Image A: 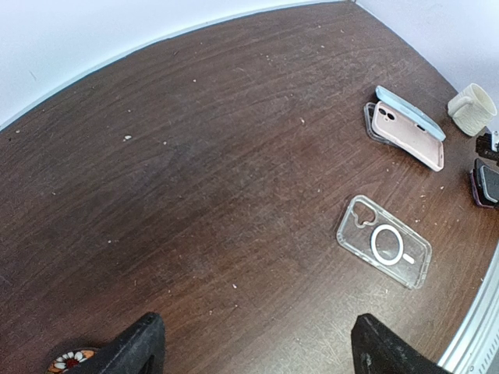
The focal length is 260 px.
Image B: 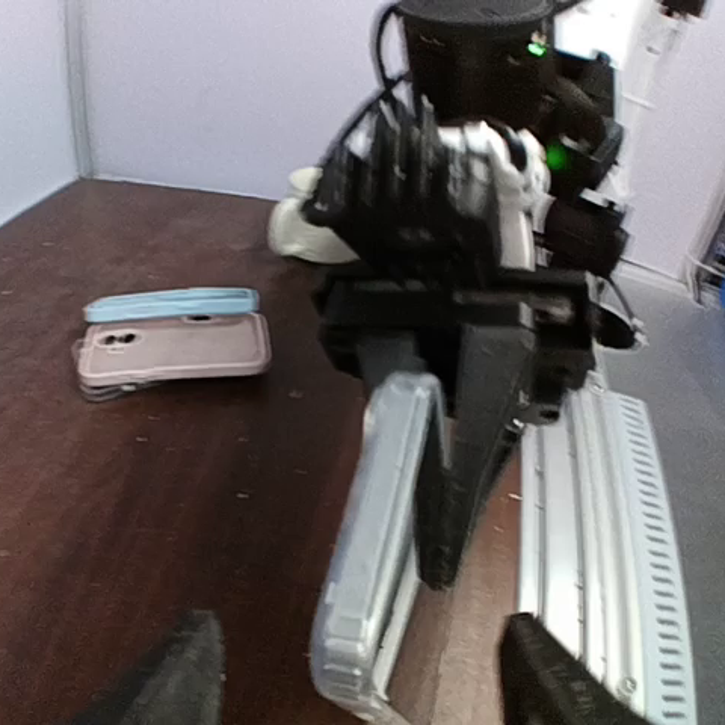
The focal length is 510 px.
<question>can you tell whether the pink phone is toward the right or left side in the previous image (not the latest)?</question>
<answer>right</answer>
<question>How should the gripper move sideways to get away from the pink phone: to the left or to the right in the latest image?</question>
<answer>right</answer>
